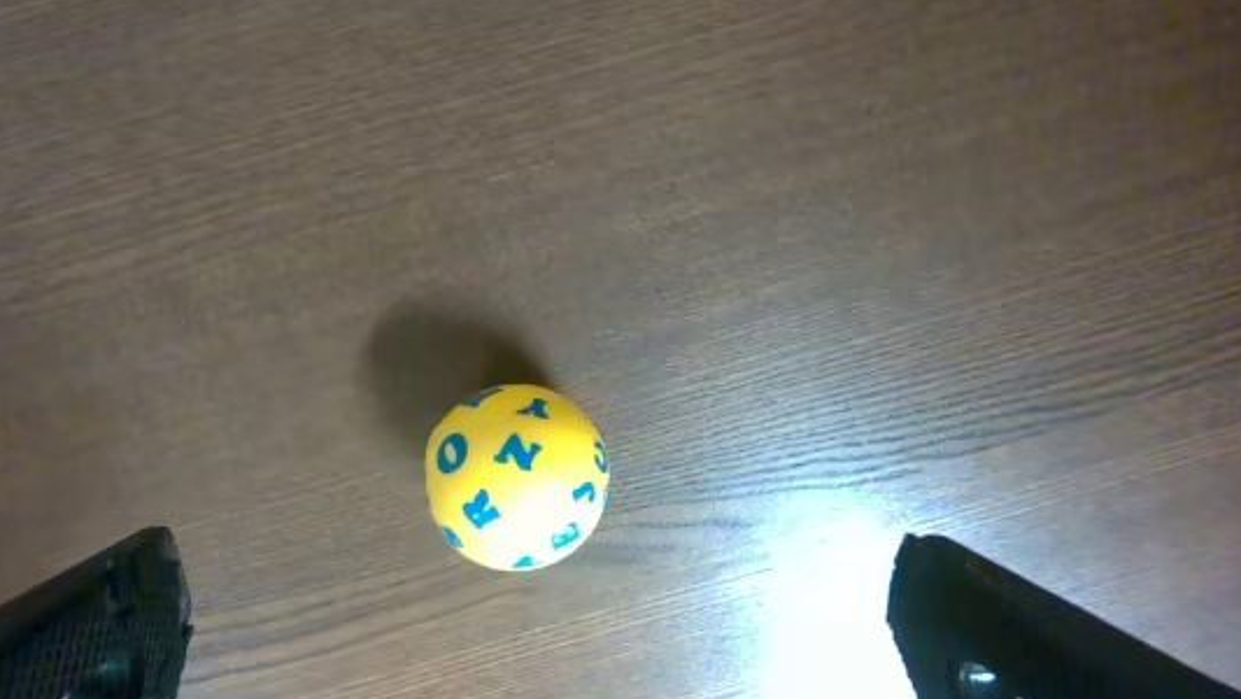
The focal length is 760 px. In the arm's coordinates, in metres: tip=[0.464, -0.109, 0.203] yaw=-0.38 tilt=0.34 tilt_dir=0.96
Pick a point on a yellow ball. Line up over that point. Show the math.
Yellow ball: at (515, 455)
Going straight down, the gripper lands at: (507, 329)
Error right in the picture: about 0.001 m
Error up in the picture: about -0.033 m
Picture right, in the arm's axes = (cos(yaw), sin(yaw)) = (cos(-0.38), sin(-0.38)) = (0.929, -0.371)
Picture up, in the arm's axes = (-sin(yaw), cos(yaw)) = (0.371, 0.929)
Move = error right * picture right + error up * picture up = 0.001 * (0.929, -0.371) + (-0.033) * (0.371, 0.929) = (-0.011, -0.031) m
Target = tip + move = (0.464, -0.109) + (-0.011, -0.031) = (0.453, -0.140) m
Length of the move = sqrt((-0.011)^2 + (-0.031)^2) = 0.033 m
Lined up before moving (within 0.02 m)? 0.033 >= 0.02, so no
